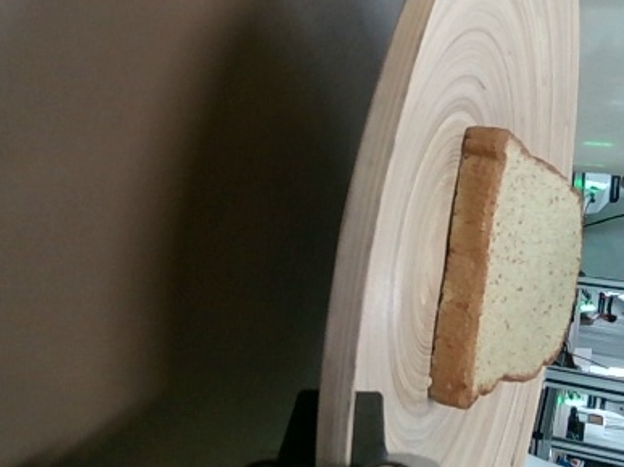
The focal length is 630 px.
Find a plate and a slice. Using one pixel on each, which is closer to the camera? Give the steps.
Plate: pixel (413, 202), depth ≈ 18.9 cm
Slice: pixel (513, 268), depth ≈ 23.6 cm
Depths: 18.9 < 23.6
Closer to the camera: plate
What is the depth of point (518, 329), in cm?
24.9
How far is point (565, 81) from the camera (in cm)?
33.5
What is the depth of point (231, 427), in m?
0.192
